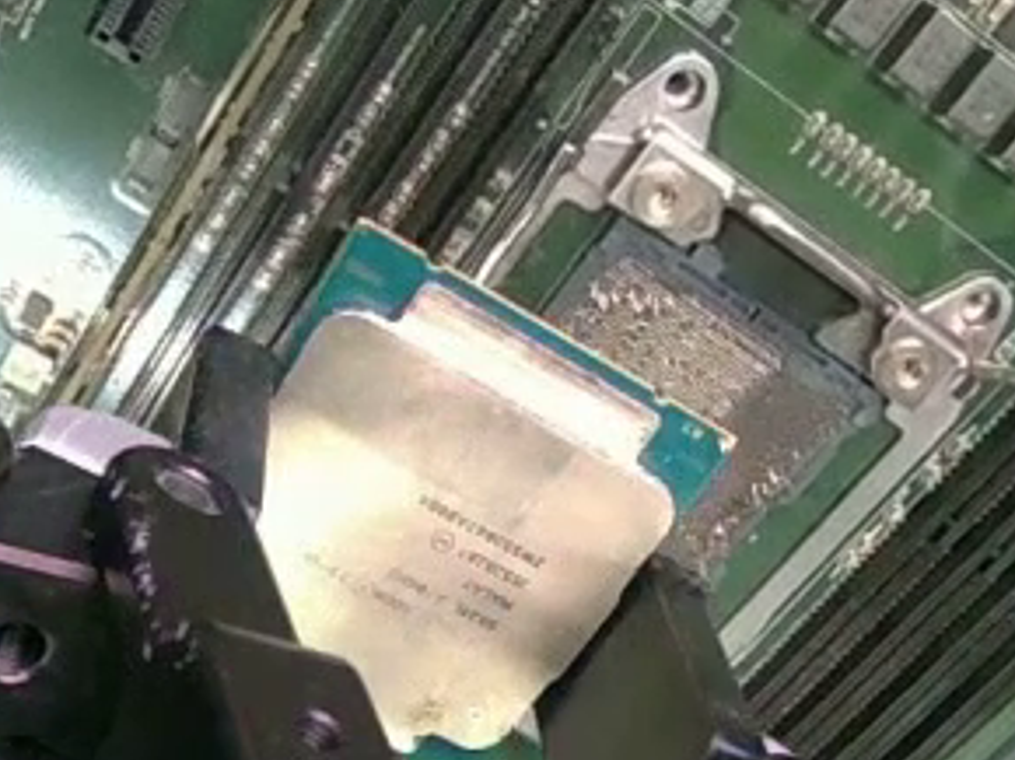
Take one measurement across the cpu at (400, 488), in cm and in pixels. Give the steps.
Actual size ≈ 4.1 cm
Endpoints: (275, 411), (602, 614)
Apparent size = sqrt((602 - 275)^2 + (614 - 411)^2) = 385 px
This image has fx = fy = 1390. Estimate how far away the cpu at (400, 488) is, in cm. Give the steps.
Distance from the camera = focal length * actual size / apparent size = 1390 * 4.1 / 385 = 14.8 cm
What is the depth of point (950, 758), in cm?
24.7
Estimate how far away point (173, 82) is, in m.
0.193
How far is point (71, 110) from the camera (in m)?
0.196
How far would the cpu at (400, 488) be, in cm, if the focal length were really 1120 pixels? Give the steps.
Distance from the camera = focal length * actual size / apparent size = 1120 * 4.1 / 385 = 11.9 cm
